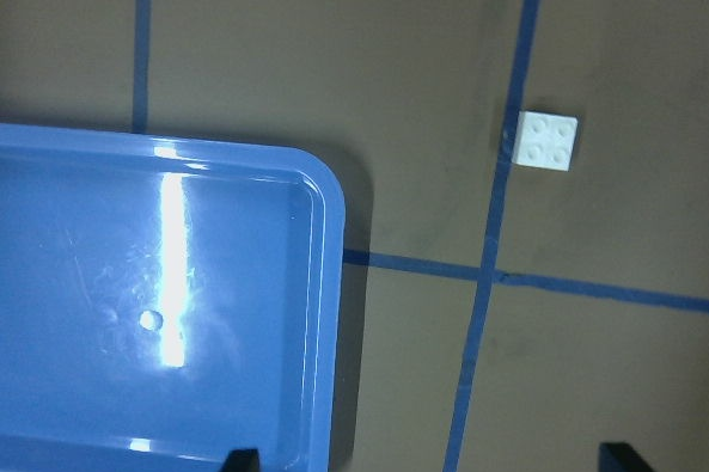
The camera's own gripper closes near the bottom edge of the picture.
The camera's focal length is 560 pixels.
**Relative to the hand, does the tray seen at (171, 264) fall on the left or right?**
I'd say left.

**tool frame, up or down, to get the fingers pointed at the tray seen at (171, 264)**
Move up.

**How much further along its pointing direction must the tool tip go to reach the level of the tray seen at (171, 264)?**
24 cm or so.

